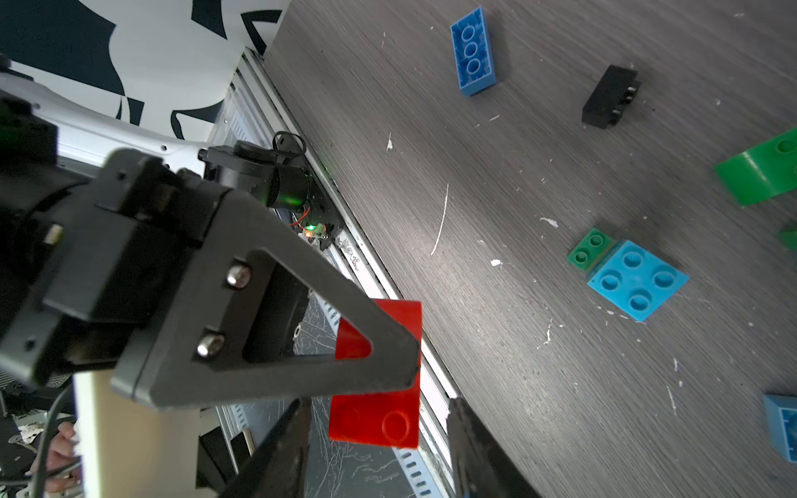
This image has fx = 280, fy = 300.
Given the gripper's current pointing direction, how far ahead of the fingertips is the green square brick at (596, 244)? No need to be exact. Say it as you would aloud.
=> One hundred forty-five millimetres
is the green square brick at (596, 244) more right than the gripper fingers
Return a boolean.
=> True
